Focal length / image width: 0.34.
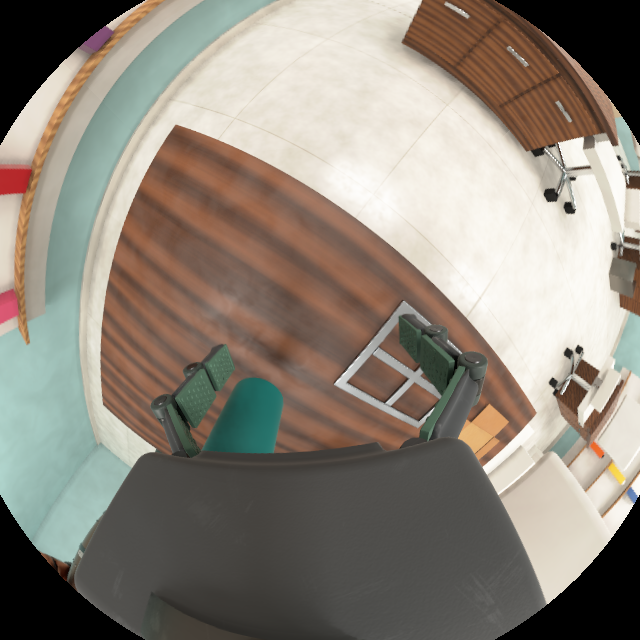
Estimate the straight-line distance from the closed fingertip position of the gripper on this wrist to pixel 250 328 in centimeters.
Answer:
11.9

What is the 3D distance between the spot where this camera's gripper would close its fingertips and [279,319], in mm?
97

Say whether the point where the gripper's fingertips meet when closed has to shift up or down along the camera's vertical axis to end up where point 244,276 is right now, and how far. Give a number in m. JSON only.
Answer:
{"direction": "up", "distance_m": 0.069}

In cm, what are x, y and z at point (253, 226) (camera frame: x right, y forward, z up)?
(-7.3, 22.0, 10.3)

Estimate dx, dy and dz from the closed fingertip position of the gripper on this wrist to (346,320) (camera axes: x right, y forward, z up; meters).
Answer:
(0.037, 0.086, 0.018)

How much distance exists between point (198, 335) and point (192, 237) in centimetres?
12.7

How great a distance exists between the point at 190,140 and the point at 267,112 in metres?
0.93

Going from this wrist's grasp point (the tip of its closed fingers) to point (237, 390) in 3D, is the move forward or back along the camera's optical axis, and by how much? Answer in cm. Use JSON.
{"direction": "forward", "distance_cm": 2.1}

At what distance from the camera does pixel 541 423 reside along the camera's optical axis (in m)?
1.48

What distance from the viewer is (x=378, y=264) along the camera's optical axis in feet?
0.77

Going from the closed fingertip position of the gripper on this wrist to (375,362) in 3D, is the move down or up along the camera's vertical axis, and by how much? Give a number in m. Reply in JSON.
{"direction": "down", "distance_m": 0.036}

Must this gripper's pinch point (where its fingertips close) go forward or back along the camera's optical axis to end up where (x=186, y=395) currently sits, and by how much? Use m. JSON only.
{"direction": "back", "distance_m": 0.062}

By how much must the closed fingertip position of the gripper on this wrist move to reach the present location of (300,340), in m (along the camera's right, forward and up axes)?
(-0.017, 0.095, -0.006)

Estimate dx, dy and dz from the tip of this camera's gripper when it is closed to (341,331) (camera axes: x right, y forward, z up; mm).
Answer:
(32, 91, 5)

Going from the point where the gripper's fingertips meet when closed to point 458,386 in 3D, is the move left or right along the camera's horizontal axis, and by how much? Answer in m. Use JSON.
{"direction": "right", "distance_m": 0.063}

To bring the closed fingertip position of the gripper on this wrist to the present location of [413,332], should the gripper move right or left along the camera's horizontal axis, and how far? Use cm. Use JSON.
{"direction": "right", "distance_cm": 6.8}

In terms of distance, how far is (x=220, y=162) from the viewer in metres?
0.19

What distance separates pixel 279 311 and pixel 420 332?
0.17m

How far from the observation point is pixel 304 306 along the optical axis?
0.25 m

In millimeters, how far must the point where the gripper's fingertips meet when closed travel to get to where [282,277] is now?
103
